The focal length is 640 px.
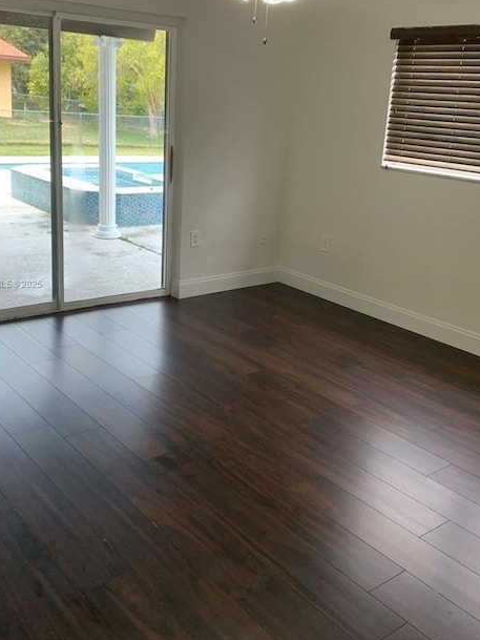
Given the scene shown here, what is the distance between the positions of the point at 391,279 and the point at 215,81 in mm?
2000

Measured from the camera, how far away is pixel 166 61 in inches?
181

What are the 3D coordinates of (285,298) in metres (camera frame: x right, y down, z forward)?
(0.37, -0.18, 5.28)

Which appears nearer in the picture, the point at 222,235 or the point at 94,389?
the point at 94,389

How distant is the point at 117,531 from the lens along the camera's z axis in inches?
94.5

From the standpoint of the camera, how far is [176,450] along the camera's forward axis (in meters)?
2.95

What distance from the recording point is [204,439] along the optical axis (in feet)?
10.0

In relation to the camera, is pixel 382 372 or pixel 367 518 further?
pixel 382 372

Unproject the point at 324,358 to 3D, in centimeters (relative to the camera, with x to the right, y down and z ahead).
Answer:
(54, 25, 410)

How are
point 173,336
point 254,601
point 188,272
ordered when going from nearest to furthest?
point 254,601
point 173,336
point 188,272

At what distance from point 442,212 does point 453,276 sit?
0.44 meters

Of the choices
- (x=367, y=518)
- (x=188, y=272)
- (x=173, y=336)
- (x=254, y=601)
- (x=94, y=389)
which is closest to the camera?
(x=254, y=601)

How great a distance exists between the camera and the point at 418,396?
366 cm

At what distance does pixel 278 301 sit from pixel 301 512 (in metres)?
2.79

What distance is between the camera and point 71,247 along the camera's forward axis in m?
4.60

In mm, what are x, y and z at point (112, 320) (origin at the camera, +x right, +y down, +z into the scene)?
(-902, -3, 4531)

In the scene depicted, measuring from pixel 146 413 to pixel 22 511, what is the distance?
2.93 feet

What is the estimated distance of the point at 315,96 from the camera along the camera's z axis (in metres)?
5.00

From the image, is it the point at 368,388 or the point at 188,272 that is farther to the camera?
the point at 188,272

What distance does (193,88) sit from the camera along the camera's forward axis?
4.65 m

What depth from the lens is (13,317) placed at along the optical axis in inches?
173

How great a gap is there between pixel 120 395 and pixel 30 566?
1290mm

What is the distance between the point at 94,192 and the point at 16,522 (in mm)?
2732
